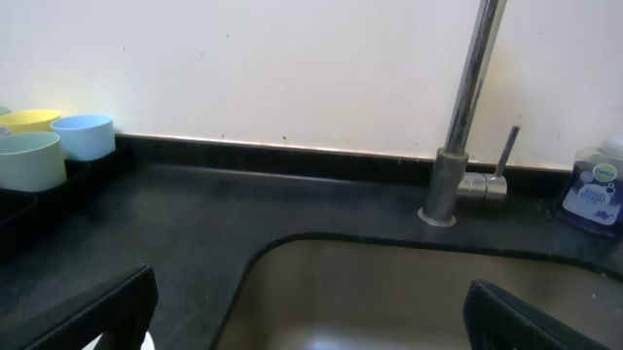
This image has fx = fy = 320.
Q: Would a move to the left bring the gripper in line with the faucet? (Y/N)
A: N
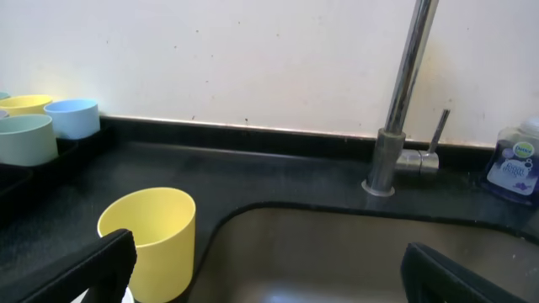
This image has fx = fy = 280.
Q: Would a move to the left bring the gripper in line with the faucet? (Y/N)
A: N
